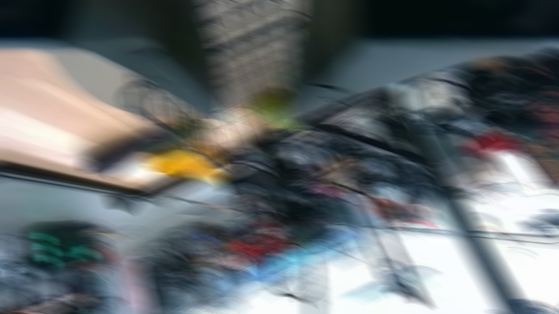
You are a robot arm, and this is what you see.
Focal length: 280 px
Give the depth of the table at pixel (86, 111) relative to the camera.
0.38 m
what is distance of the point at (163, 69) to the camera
0.06 m
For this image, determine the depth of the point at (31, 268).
2.87 m
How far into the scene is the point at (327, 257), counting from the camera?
4.51 m
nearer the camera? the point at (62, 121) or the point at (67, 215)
The point at (62, 121)
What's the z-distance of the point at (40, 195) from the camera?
2.16 m
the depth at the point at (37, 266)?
2.65 m
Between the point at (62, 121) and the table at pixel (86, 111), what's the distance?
0.04 m
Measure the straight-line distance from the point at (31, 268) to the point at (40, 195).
1.30 m
